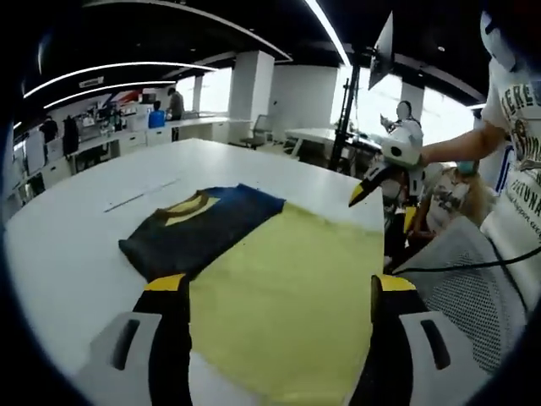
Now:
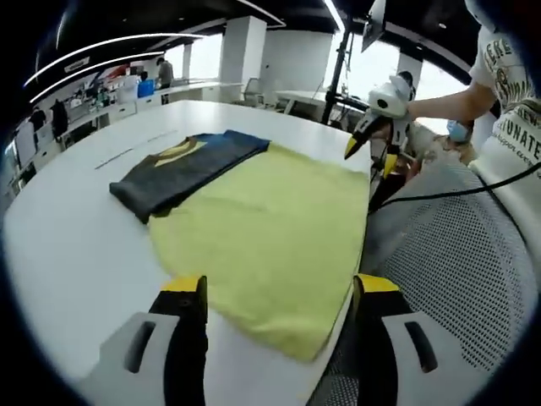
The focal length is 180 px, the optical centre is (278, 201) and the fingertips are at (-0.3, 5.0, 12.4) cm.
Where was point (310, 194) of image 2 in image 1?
[327, 266]
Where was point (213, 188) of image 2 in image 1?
[228, 258]
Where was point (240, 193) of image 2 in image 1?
[256, 265]
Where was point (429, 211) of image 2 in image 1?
[443, 285]
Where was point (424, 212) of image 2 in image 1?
[438, 286]
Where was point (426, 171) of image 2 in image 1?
[443, 238]
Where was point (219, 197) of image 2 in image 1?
[234, 270]
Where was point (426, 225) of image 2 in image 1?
[439, 300]
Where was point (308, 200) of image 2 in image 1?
[325, 273]
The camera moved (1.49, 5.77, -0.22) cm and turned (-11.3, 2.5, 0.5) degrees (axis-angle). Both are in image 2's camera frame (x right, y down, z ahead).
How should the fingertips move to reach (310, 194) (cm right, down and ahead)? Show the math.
In image 1: (327, 266)
Lens distortion: too large to triangulate
Depth by eye ≈ 28.6 cm
Right of the camera ≈ 5.2 cm
Down from the camera ≈ -1.0 cm
From the fingertips = (right, down, depth) - fingertips = (5.2, -1.0, 28.6) - (-0.3, 5.0, 12.4) = (5.5, -6.0, 16.2) cm
Would the fingertips close on that exact spot? no
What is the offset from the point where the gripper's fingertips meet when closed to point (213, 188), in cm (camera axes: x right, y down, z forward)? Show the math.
In image 1: (228, 258)
Lens distortion: too large to triangulate
Depth by eye ≈ 26.3 cm
Right of the camera ≈ -10.0 cm
Down from the camera ≈ -2.0 cm
From the fingertips = (right, down, depth) - fingertips = (-10.0, -2.0, 26.3) - (-0.3, 5.0, 12.4) = (-9.7, -7.0, 13.9) cm
Would the fingertips close on that exact spot? no
